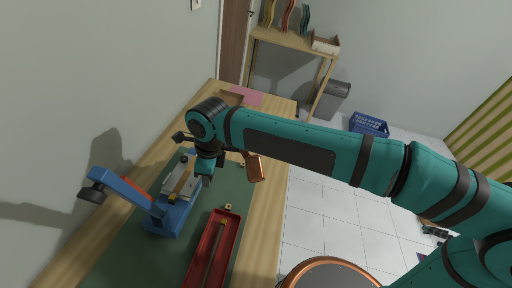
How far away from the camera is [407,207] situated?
0.316m

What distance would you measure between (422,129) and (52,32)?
11.648 ft

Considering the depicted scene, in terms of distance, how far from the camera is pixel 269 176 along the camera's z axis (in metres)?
0.806

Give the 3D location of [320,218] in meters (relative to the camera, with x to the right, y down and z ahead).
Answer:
(0.504, 0.582, 1.655)

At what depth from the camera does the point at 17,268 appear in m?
0.433

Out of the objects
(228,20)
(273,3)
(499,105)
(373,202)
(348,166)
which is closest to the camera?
(348,166)

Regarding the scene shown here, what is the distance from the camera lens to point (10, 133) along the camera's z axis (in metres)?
0.357

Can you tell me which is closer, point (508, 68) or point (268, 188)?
point (268, 188)

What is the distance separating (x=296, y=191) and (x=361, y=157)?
1.548 m

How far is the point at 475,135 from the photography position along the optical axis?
7.983ft

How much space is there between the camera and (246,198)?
27.77 inches

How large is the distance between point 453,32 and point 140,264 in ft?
10.063

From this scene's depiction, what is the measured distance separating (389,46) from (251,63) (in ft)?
5.096

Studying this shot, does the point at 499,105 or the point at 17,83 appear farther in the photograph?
the point at 499,105

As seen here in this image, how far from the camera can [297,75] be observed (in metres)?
2.687

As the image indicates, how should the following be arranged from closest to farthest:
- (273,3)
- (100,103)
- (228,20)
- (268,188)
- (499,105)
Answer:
(100,103), (268,188), (228,20), (273,3), (499,105)

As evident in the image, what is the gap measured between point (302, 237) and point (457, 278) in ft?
4.139

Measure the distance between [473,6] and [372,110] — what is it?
49.78 inches

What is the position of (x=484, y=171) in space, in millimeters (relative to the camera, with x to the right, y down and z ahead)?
(2407, 290, 2232)

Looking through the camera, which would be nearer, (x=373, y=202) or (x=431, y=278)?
(x=431, y=278)

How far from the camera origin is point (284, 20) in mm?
2170

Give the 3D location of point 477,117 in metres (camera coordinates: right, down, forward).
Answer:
(2.581, -0.309, 2.469)

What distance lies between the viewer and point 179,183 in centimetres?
62.1
